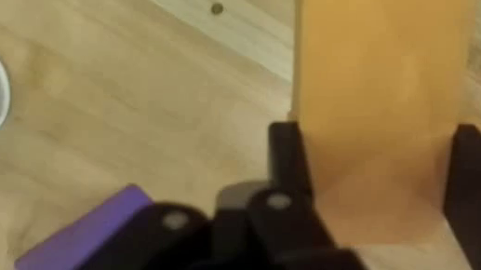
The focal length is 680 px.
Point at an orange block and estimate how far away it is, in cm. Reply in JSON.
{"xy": [386, 7], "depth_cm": 13.4}
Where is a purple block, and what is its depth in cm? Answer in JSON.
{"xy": [47, 263], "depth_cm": 41.7}
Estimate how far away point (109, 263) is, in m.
0.105
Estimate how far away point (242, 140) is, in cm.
39.3
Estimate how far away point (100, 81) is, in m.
0.368
